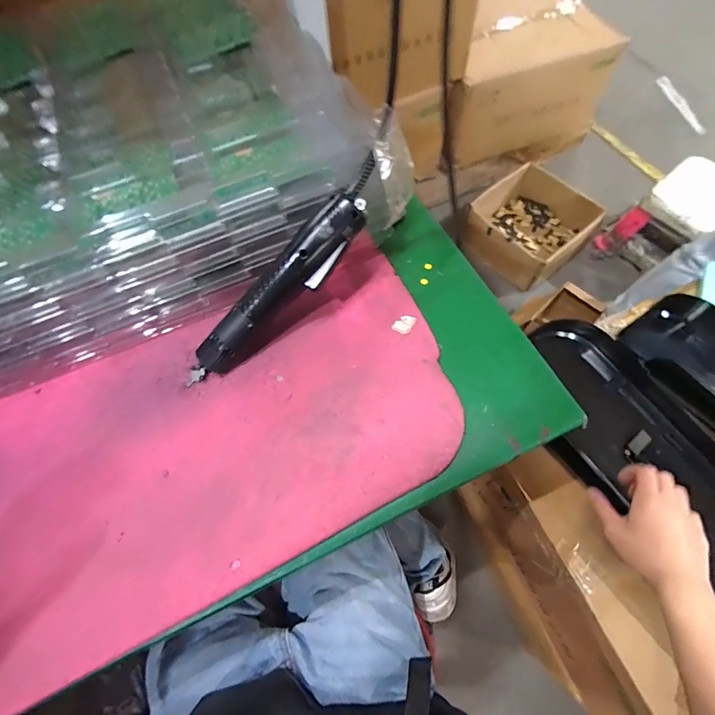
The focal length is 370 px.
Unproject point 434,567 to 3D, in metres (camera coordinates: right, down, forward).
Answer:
(0.155, 0.423, 0.746)

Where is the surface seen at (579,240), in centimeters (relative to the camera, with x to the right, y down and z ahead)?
(71.2, -37.6, 118.8)

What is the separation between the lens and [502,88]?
113.9 cm

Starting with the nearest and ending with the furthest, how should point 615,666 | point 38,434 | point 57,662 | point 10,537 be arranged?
point 57,662 < point 10,537 < point 38,434 < point 615,666

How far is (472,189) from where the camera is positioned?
55.88 inches

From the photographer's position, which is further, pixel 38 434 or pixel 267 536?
pixel 38 434

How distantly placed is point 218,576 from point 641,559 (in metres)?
0.414

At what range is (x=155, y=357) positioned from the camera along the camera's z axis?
0.367m

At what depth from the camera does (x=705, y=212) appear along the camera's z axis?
1.040 metres

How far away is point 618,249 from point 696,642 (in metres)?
1.261

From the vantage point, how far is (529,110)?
4.022 ft

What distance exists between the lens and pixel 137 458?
0.323 m

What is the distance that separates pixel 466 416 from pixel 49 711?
106.1 cm

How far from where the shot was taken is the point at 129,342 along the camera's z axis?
0.366 meters

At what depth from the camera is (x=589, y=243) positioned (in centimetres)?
130.6

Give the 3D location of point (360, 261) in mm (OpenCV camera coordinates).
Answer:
(3, -103, 400)

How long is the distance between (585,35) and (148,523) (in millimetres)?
1606

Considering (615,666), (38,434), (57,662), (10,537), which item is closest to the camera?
(57,662)

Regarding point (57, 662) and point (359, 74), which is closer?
point (57, 662)

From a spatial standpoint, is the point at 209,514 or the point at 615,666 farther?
the point at 615,666

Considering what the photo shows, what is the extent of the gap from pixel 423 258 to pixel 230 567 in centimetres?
34.3

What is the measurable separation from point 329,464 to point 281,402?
0.071 metres

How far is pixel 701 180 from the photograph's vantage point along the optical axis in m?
1.048
